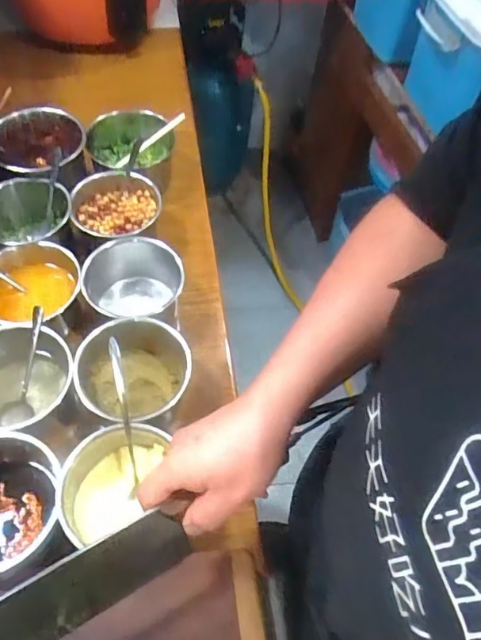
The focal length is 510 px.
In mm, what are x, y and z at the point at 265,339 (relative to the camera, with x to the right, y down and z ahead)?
(79, 60, 1605)

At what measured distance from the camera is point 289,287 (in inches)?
69.65

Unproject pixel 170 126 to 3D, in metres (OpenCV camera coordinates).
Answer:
(-0.113, -0.314, 0.807)

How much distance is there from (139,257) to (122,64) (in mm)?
561

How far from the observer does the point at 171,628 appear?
0.494 meters

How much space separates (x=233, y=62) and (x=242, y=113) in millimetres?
192

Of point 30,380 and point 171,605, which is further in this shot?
point 30,380

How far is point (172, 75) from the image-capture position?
103.1 cm

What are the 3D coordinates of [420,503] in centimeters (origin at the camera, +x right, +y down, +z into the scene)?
(8.7, 8.9, 25.4)

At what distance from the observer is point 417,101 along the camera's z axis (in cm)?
124.6

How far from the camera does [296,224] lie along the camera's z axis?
6.306 ft

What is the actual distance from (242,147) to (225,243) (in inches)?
16.26

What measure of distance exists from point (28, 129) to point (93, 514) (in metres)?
0.603

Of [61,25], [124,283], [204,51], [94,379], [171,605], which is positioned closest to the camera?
[171,605]

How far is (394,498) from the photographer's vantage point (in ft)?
0.891

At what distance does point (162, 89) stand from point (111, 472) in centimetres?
78.7

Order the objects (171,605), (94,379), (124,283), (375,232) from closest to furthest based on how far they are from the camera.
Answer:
(375,232) → (171,605) → (94,379) → (124,283)

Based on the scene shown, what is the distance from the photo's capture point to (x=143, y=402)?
2.035ft

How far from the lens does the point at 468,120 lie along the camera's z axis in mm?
363

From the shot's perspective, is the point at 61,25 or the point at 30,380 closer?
the point at 30,380

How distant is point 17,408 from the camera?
23.70 inches

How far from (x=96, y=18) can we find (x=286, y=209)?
101.5 cm

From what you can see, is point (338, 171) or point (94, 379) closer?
point (94, 379)
